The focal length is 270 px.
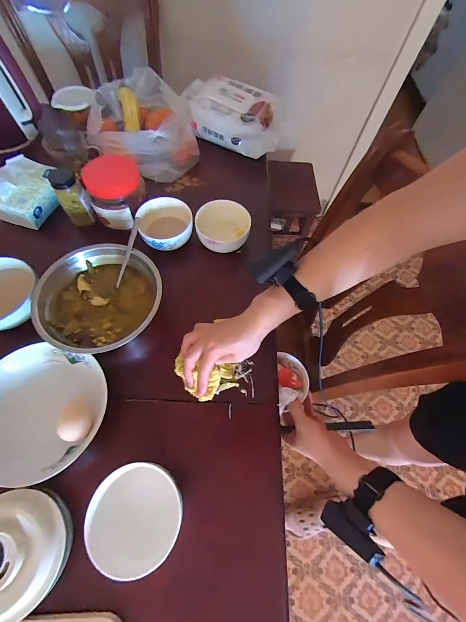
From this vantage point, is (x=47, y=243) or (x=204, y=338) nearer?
(x=204, y=338)

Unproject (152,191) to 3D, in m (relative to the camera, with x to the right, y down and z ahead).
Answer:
(-0.191, -0.281, 0.634)

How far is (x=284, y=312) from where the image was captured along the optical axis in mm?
382

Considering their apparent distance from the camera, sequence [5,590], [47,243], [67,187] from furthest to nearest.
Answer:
[47,243] → [67,187] → [5,590]

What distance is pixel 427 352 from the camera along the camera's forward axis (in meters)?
0.38

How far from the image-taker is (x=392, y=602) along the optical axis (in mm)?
930

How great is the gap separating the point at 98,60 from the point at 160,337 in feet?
3.53

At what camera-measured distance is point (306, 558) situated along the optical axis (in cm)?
97.4

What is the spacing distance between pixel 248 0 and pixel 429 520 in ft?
3.82

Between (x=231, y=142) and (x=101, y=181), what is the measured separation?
1.165 feet

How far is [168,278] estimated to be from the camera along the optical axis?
54.1cm

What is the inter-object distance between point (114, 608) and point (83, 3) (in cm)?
141.5

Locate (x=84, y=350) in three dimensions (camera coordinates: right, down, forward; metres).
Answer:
(-0.214, 0.057, 0.385)

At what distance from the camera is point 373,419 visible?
3.923 feet

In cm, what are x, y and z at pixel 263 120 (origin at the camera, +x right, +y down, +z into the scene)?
(7.6, -47.3, 66.4)

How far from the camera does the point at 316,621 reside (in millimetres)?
902

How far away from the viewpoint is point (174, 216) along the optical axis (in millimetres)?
560

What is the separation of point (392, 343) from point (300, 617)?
1163 millimetres

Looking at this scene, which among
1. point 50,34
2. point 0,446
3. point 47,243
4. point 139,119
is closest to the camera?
point 0,446

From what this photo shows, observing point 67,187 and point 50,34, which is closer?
point 67,187

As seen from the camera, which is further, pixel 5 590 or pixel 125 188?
pixel 125 188

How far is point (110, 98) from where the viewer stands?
648 millimetres

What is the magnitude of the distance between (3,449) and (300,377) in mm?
466
